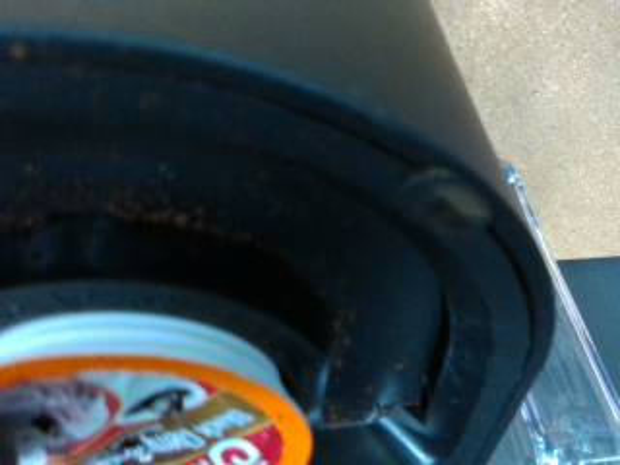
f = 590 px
Operator: Order the point at (309, 231) and the point at (551, 33) by distance to the camera: which is closest?
Robot: point at (309, 231)
Operator: From where the camera sits, does the point at (140, 235) lie nearer than the point at (524, 47)? Return a boolean.
Robot: True
Operator: Tell me the distance from the camera to the point at (37, 175). (Unit: cm) Number only.
Robot: 6.3
Operator: In this image, is the point at (210, 186) over 5 centimeters away from the camera? Return a boolean.
Robot: True
Operator: 4 centimeters — is the point at (206, 256) closer than that to the camera? Return a boolean.
Robot: False
